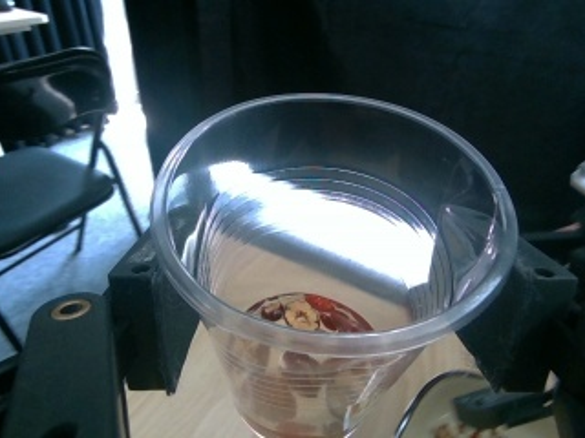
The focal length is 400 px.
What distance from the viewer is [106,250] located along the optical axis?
143.5cm

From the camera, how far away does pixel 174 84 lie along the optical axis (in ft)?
4.347

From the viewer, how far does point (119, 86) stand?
7.758 feet

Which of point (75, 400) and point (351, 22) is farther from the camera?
point (351, 22)

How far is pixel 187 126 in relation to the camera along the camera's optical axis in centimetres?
142.0

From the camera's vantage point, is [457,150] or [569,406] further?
[457,150]

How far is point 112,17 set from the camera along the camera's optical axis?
2024mm

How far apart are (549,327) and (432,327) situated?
0.027 m

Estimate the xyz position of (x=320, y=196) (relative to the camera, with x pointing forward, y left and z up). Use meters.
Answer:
(0.133, -0.009, 0.008)

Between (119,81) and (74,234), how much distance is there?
48.51 inches

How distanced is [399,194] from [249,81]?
4.464 ft

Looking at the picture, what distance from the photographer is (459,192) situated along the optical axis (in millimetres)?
96

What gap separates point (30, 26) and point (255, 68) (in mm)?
700

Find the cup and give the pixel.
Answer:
(328,227)

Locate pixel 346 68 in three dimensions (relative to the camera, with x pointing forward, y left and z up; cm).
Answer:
(122.1, -16.5, 46.3)

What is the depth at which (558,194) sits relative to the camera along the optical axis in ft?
3.703

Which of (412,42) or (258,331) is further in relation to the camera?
(412,42)

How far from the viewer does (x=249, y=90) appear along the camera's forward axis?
1.403m
